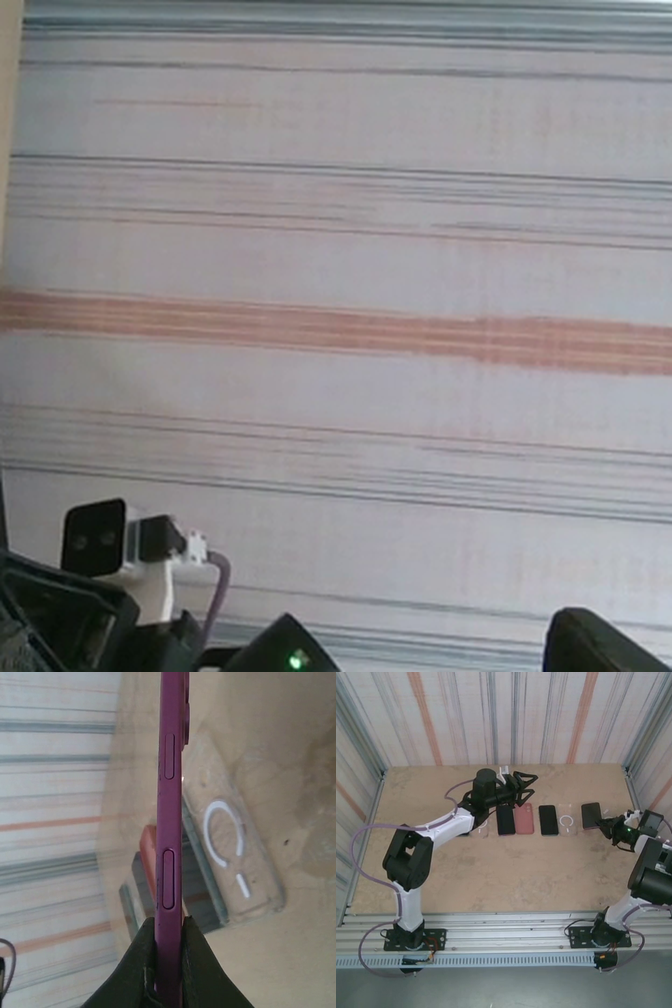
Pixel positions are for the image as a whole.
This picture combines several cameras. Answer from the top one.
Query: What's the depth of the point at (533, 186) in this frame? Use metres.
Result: 0.619 metres.
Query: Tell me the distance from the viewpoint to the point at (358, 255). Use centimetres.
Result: 62.0 centimetres.
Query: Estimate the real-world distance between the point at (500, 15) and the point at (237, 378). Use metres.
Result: 0.324 metres.
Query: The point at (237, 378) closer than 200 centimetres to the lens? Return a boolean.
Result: True
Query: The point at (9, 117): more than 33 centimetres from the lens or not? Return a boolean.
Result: True
